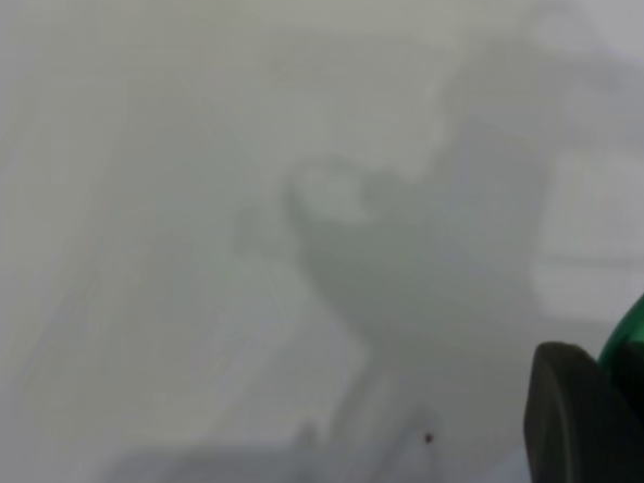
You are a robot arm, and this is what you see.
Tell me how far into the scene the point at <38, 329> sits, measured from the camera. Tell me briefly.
Approximately 11.8 inches.
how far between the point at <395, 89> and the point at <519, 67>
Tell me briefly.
3.0 inches
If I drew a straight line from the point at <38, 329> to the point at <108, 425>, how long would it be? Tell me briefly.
About 2.1 inches apart.
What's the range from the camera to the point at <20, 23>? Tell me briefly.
About 13.7 inches from the camera.
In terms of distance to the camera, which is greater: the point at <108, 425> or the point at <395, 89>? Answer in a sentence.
The point at <395, 89> is further away.
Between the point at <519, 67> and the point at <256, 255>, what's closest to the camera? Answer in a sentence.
That would be the point at <256, 255>.
